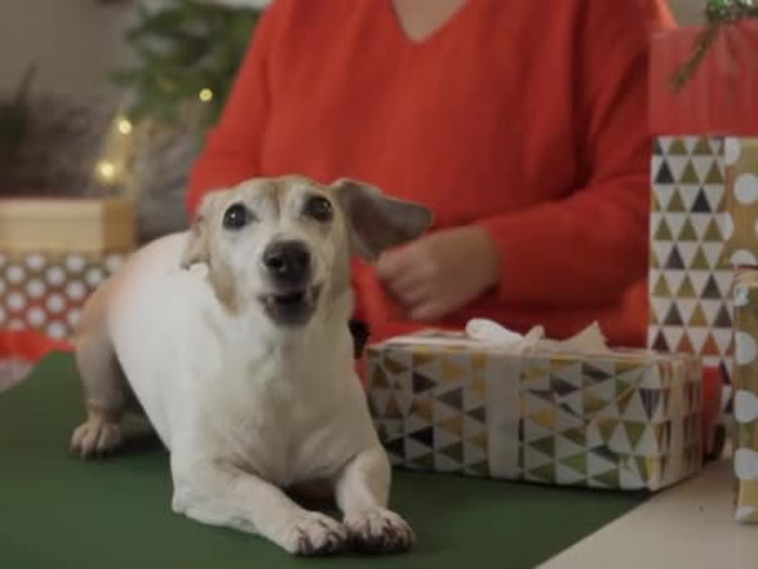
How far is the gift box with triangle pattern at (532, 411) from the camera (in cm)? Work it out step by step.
Opposite edges: (367, 394), (702, 426)
Physical size ~ 22.1 cm
Apparent size = sqrt((702 - 367)**2 + (426 - 394)**2) = 337 px
Focal length ~ 2160 px
Depth = focal length * physical size / apparent size = 2160 * 22.1 / 337 = 141.6 cm
